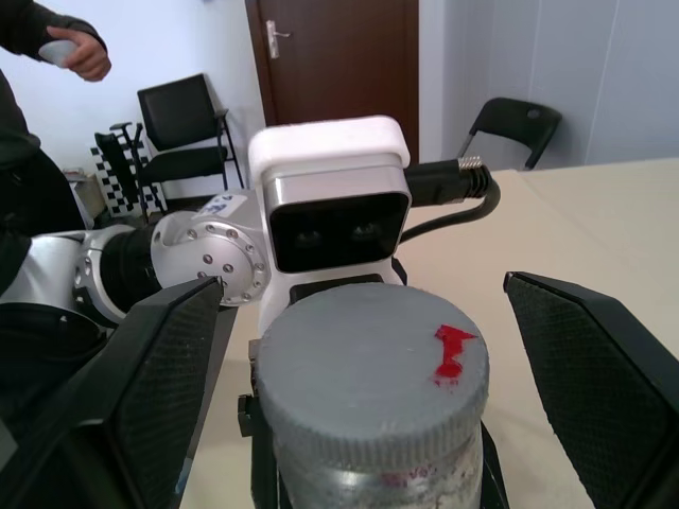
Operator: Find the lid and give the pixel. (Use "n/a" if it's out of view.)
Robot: (373, 366)
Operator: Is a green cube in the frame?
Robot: nope
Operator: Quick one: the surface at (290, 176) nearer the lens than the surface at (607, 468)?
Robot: nope
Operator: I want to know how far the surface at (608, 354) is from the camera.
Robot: 6.6 cm
